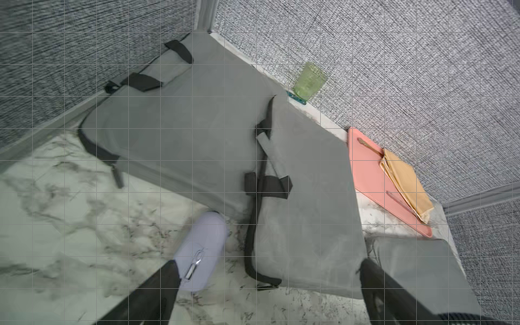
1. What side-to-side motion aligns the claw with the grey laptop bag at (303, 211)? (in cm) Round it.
7 right
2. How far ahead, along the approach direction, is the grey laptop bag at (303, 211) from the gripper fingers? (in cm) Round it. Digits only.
20
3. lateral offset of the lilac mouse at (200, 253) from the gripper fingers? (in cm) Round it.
8 left
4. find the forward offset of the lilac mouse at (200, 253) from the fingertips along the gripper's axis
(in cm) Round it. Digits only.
10
